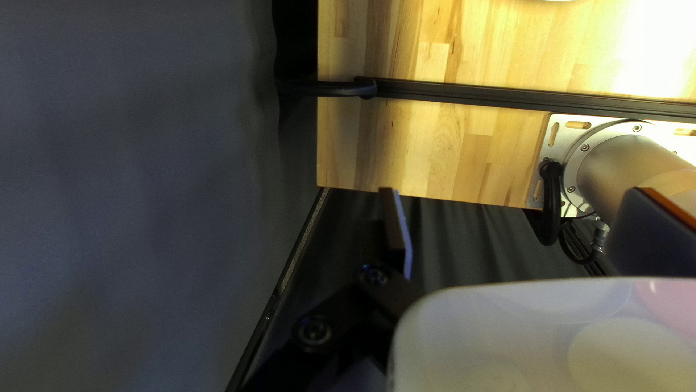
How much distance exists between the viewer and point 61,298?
0.279m

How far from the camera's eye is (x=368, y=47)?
1.496ft

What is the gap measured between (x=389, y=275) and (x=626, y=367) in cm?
5.3

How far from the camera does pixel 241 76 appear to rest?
1.627 feet

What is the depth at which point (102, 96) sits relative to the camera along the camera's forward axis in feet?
0.961

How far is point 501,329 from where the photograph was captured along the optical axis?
0.069 metres

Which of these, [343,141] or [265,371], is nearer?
[265,371]

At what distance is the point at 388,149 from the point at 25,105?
1.225 ft

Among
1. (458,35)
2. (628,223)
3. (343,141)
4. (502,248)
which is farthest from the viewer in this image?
(502,248)

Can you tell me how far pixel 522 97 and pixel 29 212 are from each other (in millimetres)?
475

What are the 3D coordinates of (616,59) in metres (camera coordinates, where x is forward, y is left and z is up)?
(0.424, -0.297, 0.159)

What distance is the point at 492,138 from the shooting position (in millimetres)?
482

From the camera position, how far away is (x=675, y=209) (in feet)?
0.401

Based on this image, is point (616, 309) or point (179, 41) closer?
point (616, 309)

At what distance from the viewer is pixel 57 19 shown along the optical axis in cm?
25.2

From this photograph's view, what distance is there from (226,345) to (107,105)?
36.5cm

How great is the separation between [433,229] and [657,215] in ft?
1.964

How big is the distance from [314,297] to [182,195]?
1.097 feet

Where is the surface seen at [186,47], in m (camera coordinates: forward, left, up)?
(0.382, 0.158, 0.155)

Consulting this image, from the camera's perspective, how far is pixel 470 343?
68 millimetres

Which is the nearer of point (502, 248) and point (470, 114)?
point (470, 114)

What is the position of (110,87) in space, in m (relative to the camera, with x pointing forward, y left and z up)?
(0.298, 0.183, 0.090)

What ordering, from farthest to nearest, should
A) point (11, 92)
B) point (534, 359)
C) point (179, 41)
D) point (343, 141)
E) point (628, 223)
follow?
point (343, 141) > point (179, 41) > point (11, 92) > point (628, 223) > point (534, 359)
